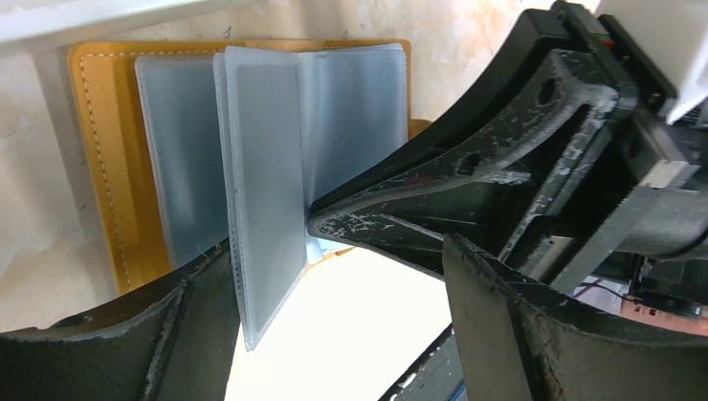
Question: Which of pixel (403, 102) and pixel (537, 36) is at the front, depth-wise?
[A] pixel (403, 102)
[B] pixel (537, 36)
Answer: B

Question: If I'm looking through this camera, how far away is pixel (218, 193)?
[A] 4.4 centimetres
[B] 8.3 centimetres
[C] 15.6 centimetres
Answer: C

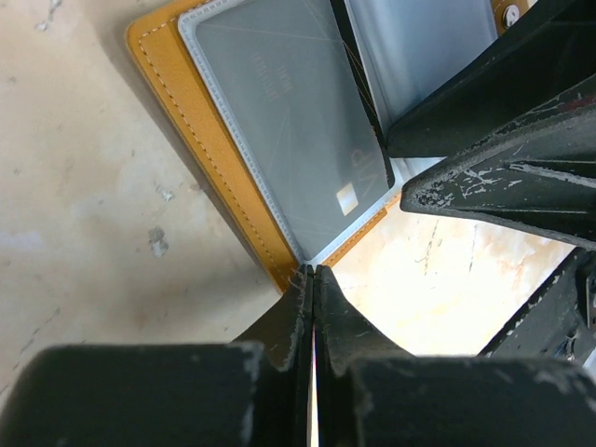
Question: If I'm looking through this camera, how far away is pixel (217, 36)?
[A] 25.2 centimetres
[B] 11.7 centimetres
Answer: B

